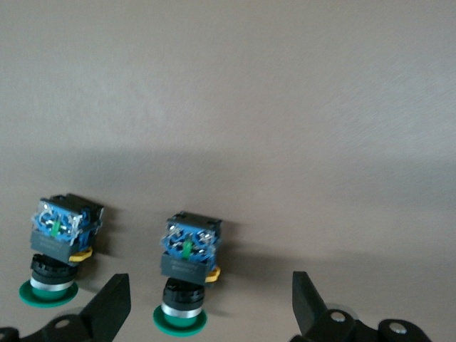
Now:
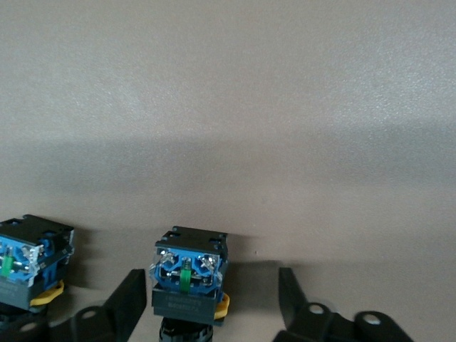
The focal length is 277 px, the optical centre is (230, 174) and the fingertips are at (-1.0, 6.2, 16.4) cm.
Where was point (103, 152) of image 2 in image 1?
[133, 149]
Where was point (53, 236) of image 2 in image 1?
[89, 210]
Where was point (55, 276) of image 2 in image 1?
[86, 242]
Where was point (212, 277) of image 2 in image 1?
[207, 248]
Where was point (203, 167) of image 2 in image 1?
[208, 167]
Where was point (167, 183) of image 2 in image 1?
[179, 177]
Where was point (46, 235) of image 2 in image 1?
[85, 209]
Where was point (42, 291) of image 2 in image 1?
[77, 251]
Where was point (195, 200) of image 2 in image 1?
[200, 192]
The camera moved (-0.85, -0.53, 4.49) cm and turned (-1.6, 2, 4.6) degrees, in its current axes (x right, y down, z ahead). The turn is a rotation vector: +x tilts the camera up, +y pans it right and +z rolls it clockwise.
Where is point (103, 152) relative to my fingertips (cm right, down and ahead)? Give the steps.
In image 1: (133, 149)
Lens distortion: small
Corrected for the turn = (133, 149) rotated by (1.6, -2, -4.6) degrees = (120, 149)
Shift in x = 120 - 103 = 17 px
Pixels from centre = 120 - 230 = -110 px
Depth = (focal length * move right - pixels from centre * move ahead) / shift = (277 * (-0.85) - (-110) * 4.49) / 17 = (-235.45 - (-493.9)) / 17 = 258.45 / 17 = 15.2 cm
Right of the camera = (x - centre x) * depth / focal length = (103 - 230) * 15.2 / 277 = -7.0 cm
Down from the camera = (y - centre y) * depth / focal length = (152 - 174) * 15.2 / 277 = -1.2 cm
From the fingertips = (right, down, depth) - fingertips = (-7.0, -1.2, 15.2) - (-1.0, 6.2, 16.4) = (-6.0, -7.4, -1.2) cm
Between the fingers? no
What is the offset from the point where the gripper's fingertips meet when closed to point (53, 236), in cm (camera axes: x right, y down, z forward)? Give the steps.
In image 1: (89, 210)
Lens distortion: small
Corrected for the turn = (89, 210) rotated by (1.6, -2, -4.6) degrees = (80, 214)
Shift in x = 80 - 53 = 27 px
Pixels from centre = 80 - 230 = -150 px
Depth = (focal length * move right - pixels from centre * move ahead) / shift = (277 * (-0.85) - (-150) * 4.49) / 27 = (-235.45 - (-673.5)) / 27 = 438.05 / 27 = 16.2 cm
Right of the camera: about -10.5 cm
Down from the camera: about 3.7 cm
From the fingertips = (right, down, depth) - fingertips = (-10.5, 3.7, 16.2) - (-1.0, 6.2, 16.4) = (-9.5, -2.5, -0.2) cm
Between the fingers? no
